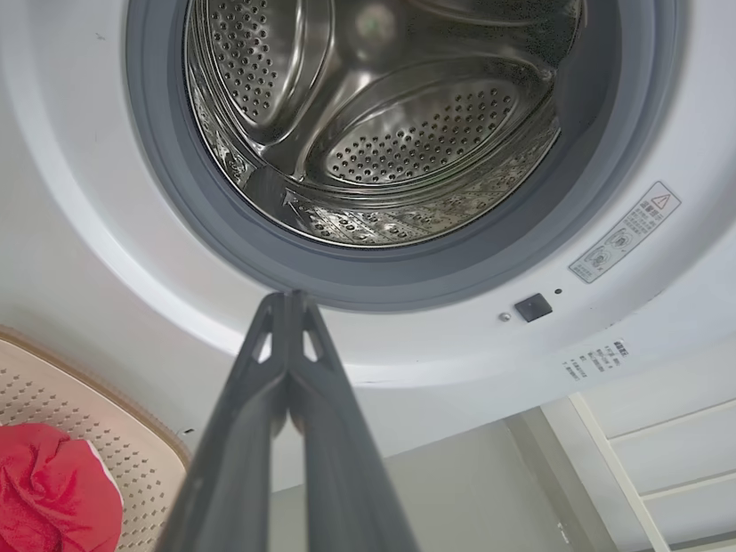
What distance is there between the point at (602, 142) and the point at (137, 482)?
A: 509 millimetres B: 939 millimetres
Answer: A
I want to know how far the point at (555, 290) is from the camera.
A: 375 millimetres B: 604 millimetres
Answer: A
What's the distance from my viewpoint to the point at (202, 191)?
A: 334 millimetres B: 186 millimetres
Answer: A
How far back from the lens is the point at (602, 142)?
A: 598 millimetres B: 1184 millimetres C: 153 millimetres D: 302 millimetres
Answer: D
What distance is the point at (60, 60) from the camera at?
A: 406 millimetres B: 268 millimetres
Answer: B
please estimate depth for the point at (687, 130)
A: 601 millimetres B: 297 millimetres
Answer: B
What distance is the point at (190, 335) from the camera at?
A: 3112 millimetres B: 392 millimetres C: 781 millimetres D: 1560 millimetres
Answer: B
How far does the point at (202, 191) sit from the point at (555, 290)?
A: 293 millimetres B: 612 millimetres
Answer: A
